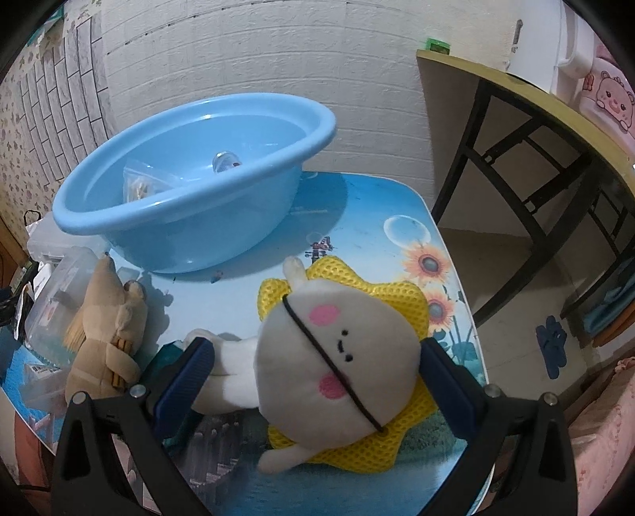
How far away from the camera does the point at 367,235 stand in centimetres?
21.6

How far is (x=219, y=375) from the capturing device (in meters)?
0.11

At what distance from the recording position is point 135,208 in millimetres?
83

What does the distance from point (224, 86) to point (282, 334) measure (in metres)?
0.67

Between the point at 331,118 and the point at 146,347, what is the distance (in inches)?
8.52

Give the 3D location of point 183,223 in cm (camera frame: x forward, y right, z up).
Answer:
(12.0, -7.4, 2.5)

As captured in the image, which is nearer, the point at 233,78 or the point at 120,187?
the point at 120,187

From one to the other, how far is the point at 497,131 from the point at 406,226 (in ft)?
2.28

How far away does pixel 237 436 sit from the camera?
0.360 feet

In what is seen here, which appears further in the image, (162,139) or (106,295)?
(162,139)

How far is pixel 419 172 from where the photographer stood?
717 millimetres

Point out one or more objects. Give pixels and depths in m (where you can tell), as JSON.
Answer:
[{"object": "white plush doll", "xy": [337, 349], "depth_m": 0.093}, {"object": "brown plush toy", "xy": [109, 330], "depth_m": 0.104}, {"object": "small clear bag", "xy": [147, 182]}, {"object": "blue basin", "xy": [191, 222], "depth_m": 0.123}]

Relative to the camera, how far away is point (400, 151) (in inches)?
25.95

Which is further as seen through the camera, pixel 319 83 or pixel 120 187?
pixel 319 83

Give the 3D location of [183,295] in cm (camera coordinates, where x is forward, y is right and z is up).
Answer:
(16.7, -10.2, -2.1)

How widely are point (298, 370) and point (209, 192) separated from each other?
83 mm

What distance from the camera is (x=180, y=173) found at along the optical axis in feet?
0.84

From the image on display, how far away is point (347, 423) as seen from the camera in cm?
8.6
